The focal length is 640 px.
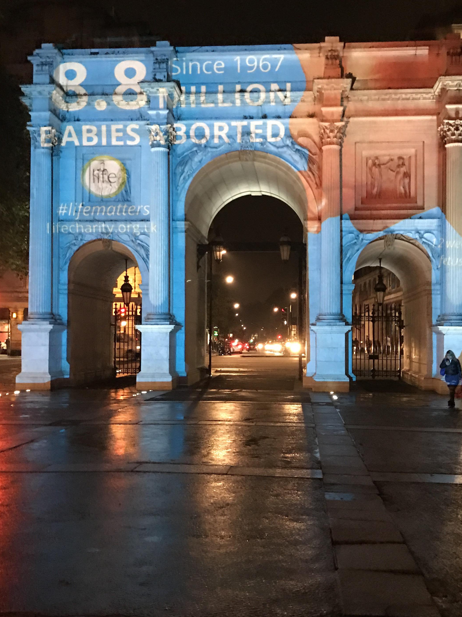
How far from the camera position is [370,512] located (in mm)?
6584

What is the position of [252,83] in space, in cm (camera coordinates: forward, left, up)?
(2163, -72, 758)

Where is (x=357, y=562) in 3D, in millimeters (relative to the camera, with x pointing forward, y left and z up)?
(5149, -1028, -2058)

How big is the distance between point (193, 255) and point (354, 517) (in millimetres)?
18384

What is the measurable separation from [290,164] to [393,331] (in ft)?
97.0

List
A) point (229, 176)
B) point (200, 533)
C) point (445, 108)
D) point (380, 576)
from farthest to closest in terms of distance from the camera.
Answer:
point (229, 176), point (445, 108), point (200, 533), point (380, 576)

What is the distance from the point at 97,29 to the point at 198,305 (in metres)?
37.8

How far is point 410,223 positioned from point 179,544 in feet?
58.6

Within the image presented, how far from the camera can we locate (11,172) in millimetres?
23364

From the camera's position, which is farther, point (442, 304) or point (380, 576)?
point (442, 304)

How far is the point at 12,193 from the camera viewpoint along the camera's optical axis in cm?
2359

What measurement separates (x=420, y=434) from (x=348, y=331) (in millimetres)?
9368

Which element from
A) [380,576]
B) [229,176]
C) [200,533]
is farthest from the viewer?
[229,176]

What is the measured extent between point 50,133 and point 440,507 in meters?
18.8

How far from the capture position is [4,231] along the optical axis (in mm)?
23798

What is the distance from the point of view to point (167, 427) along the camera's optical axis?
12593 millimetres

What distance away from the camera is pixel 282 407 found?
16.2 m

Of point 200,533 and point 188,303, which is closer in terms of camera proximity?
point 200,533

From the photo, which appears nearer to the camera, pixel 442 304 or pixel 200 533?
pixel 200 533

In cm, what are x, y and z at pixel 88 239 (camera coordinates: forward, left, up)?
(2210, 489, 236)

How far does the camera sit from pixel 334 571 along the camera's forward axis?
16.4 ft

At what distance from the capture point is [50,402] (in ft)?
57.2

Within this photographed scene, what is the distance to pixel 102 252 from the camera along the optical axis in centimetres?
2356
